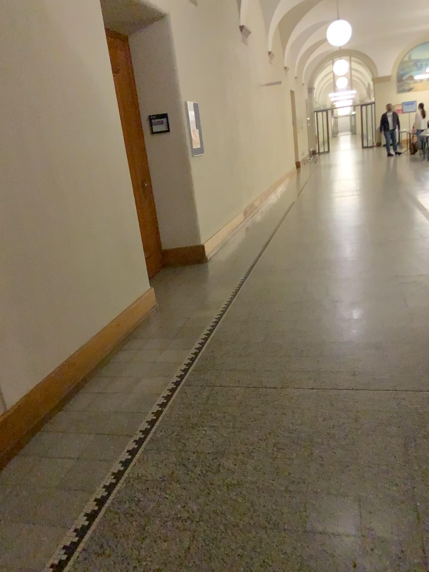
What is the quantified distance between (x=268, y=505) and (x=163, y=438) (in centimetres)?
71

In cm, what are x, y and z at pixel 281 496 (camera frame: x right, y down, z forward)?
(27, 85, 187)

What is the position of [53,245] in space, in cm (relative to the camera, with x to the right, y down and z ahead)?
(-95, -20, 282)

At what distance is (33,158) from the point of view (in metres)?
2.66

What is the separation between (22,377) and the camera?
250 centimetres

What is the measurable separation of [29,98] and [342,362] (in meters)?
2.36

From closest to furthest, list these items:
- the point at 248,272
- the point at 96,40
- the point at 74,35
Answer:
the point at 74,35 → the point at 96,40 → the point at 248,272

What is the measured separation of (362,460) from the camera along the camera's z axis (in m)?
2.01

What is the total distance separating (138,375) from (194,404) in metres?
0.56

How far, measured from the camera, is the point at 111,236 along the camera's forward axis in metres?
3.56

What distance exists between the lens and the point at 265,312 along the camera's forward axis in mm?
3797

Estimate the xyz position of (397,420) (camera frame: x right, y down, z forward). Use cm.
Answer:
(87, 66, 223)

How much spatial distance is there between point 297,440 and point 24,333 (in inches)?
59.6

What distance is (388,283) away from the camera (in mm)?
4070

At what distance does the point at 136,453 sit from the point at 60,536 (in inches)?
20.3

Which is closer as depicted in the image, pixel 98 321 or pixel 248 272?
pixel 98 321

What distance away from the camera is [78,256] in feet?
10.1

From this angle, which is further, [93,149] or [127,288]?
[127,288]

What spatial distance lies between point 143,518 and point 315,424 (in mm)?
919

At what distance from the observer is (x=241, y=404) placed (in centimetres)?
256

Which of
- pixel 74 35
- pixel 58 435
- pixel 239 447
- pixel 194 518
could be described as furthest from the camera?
pixel 74 35

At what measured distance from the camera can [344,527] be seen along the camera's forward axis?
169cm
